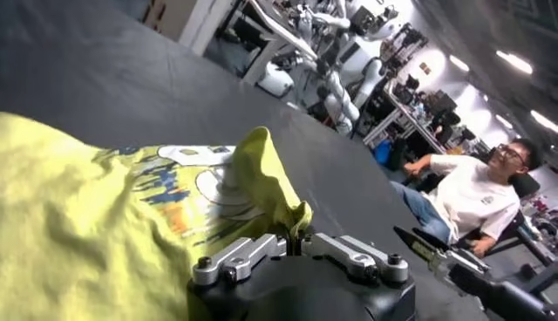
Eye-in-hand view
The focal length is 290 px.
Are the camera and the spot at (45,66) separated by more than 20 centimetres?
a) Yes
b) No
a)
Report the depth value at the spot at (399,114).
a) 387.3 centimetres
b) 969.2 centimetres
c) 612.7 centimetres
a)
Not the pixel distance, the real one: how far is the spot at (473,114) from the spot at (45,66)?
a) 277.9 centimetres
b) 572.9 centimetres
b)
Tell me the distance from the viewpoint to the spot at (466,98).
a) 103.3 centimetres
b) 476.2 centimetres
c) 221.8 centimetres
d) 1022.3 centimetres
b)
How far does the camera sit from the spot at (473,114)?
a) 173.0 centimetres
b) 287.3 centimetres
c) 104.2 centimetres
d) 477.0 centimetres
d)
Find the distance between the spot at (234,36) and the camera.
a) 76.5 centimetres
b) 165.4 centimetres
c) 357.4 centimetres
c)
